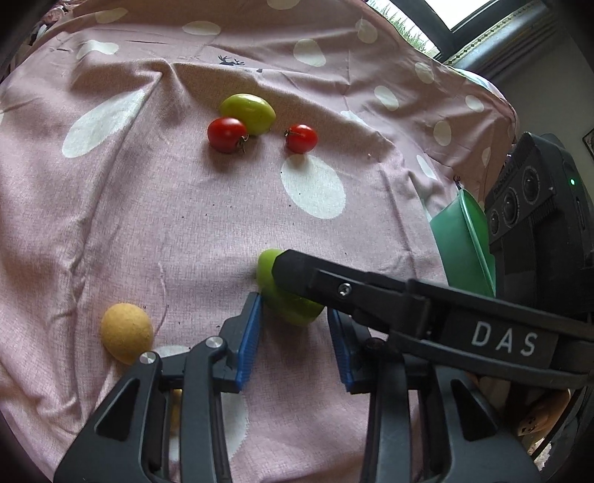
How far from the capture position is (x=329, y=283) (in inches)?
3.30

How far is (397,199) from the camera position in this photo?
219 mm

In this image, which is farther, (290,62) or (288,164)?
(290,62)

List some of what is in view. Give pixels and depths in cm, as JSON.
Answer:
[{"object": "matte yellow round fruit", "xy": [126, 332], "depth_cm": 6.8}, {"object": "green plastic bowl", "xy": [463, 242], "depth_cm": 17.6}]

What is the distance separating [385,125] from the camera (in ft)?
1.195

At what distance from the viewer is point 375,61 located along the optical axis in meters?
0.362

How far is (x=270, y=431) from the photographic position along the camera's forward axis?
0.087 metres

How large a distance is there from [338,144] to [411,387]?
0.225 meters

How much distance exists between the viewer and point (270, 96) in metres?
0.177

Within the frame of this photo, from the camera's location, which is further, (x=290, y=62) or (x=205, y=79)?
(x=290, y=62)

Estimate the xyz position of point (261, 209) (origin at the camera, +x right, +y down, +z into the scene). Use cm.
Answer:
(-2.5, -2.3, 15.5)

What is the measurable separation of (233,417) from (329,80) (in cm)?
40.3

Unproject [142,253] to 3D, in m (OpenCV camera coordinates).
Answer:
(-0.083, 0.005, 0.101)

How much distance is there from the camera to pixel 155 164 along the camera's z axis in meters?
0.122

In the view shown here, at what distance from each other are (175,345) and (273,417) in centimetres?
6.5

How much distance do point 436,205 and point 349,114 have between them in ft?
0.678

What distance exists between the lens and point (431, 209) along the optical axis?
0.314 m

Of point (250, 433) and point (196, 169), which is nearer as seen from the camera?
point (250, 433)
